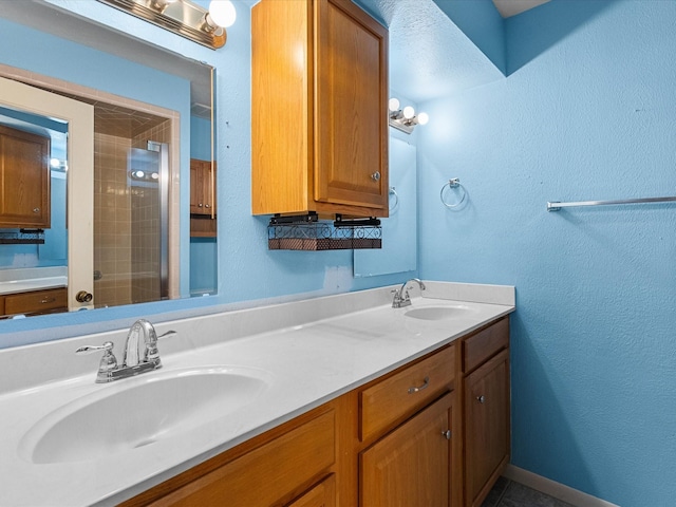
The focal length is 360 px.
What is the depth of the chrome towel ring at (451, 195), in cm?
214.7
